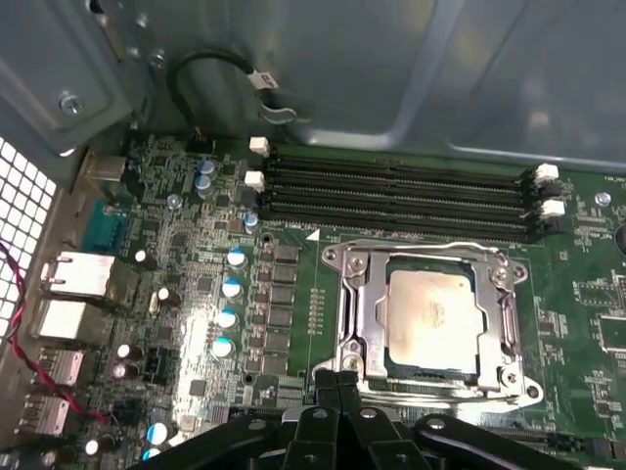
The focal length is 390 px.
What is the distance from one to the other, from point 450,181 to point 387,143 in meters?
0.039

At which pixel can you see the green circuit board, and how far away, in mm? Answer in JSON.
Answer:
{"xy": [197, 294], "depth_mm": 182}

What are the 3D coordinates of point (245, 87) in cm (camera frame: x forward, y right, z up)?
(18.0, -3.0, 7.0)

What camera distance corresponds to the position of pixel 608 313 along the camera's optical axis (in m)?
0.187

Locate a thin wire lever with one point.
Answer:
[410, 247]

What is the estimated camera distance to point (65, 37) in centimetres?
12.2

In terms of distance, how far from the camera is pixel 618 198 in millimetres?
210

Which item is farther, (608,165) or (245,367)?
(608,165)

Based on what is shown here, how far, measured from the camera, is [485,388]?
0.545 ft

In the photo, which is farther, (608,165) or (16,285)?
(608,165)

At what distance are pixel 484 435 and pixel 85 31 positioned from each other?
0.563ft

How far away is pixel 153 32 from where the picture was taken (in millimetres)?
153

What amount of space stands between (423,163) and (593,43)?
0.087 metres

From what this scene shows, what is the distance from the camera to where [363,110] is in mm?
193

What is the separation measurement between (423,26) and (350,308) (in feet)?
0.390

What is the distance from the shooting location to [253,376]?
0.558ft

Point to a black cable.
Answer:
(173, 80)

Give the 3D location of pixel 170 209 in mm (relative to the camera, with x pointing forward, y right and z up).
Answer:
(197, -71, 15)

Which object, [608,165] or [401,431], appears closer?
[401,431]

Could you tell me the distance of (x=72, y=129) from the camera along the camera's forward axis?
14.6 centimetres

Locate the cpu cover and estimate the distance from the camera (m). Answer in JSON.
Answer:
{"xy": [359, 312], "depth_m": 0.176}
